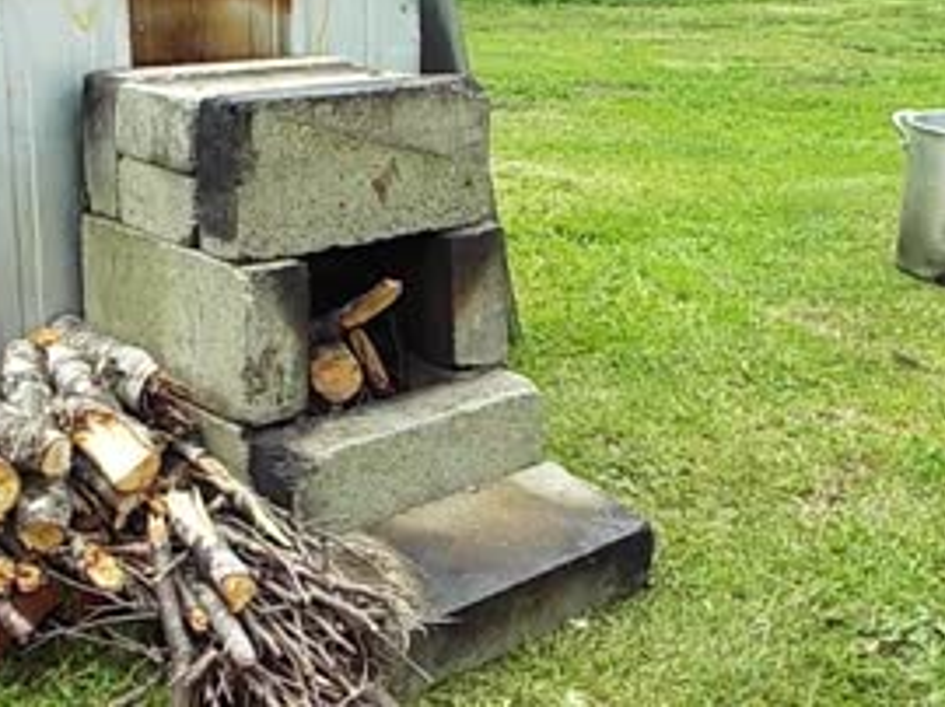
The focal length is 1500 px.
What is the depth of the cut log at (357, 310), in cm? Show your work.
Edge pixels: (313, 340), (403, 284)
Actual span: about 16.8 cm
Span in pixels = sqrt((403 - 313)^2 + (340 - 284)^2) = 106 px
Distance from the camera = focal length * actual span / span in pixels = 1500 * 16.8 / 106 = 237.7 cm
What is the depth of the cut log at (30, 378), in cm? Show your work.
Edge pixels: (17, 338), (40, 417)
Actual span: about 11.9 cm
Span in pixels = sqrt((40 - 17)^2 + (417 - 338)^2) = 82 px
Distance from the camera = focal length * actual span / span in pixels = 1500 * 11.9 / 82 = 217.7 cm
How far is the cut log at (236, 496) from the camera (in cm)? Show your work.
Edge pixels: (170, 442), (294, 543)
Actual span: about 21.4 cm
Span in pixels = sqrt((294 - 170)^2 + (543 - 442)^2) = 160 px
Distance from the camera = focal length * actual span / span in pixels = 1500 * 21.4 / 160 = 200.6 cm
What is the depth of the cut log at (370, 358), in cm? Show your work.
Edge pixels: (356, 327), (386, 395)
Actual span: about 11.8 cm
Span in pixels = sqrt((386 - 356)^2 + (395 - 327)^2) = 74 px
Distance from the camera = focal length * actual span / span in pixels = 1500 * 11.8 / 74 = 239.2 cm
